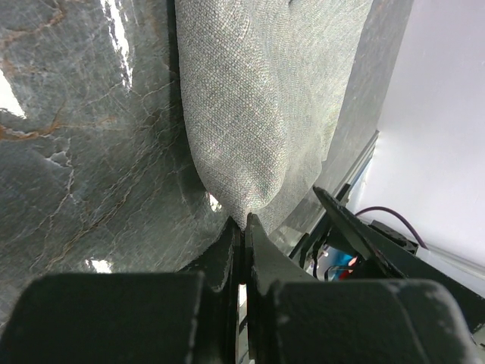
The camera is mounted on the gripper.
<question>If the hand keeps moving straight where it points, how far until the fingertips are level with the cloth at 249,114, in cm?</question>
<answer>3.1 centimeters forward.</answer>
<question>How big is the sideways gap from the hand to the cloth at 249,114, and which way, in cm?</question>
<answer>Around 0.3 centimeters right.</answer>
